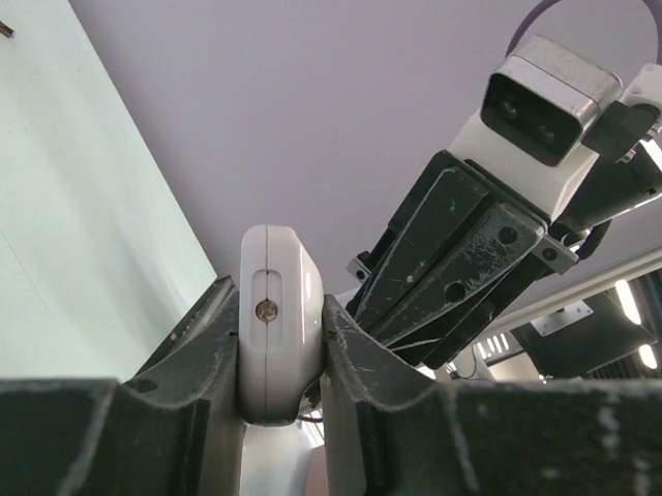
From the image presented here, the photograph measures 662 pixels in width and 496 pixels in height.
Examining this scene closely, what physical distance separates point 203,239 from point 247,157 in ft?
0.57

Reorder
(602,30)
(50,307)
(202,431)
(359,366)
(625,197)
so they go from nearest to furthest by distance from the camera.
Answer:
(202,431)
(359,366)
(625,197)
(50,307)
(602,30)

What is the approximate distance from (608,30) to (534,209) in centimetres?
72.5

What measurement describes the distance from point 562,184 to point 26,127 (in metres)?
0.48

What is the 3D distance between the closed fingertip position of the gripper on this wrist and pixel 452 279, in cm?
8.9

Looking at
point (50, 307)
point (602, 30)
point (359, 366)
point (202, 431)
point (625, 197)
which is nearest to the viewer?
point (202, 431)

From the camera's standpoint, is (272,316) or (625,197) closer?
(272,316)

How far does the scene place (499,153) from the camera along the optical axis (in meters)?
0.21

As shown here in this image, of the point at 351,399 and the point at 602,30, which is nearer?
the point at 351,399

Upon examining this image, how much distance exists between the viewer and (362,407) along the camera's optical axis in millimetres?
63

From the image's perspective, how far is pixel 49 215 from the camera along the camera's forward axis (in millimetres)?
405

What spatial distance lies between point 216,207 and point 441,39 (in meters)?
0.48

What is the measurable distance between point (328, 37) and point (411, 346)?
0.66 meters

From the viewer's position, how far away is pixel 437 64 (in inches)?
30.13

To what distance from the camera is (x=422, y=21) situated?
29.53 inches

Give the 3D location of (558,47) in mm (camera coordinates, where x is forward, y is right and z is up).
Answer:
(178, 87, 78)

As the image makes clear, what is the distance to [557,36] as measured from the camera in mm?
751

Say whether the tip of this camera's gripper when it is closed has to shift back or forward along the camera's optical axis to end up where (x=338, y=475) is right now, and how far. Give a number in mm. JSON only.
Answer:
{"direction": "back", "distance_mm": 59}

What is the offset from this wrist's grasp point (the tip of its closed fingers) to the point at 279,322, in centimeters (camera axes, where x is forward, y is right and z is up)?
(-4.9, 0.3, 0.2)

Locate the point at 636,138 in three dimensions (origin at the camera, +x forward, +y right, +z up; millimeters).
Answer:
(176, 114, 41)

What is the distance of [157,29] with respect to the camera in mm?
743

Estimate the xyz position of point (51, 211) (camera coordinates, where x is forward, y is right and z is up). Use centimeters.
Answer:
(41.1, -27.3, 3.6)

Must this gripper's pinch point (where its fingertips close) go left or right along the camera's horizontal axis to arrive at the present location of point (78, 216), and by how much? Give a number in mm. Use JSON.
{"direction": "left", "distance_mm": 256}

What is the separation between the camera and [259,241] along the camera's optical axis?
106 millimetres

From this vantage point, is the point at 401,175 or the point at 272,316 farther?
the point at 401,175

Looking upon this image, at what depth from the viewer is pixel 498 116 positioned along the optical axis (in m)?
0.20

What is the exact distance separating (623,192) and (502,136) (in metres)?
0.08
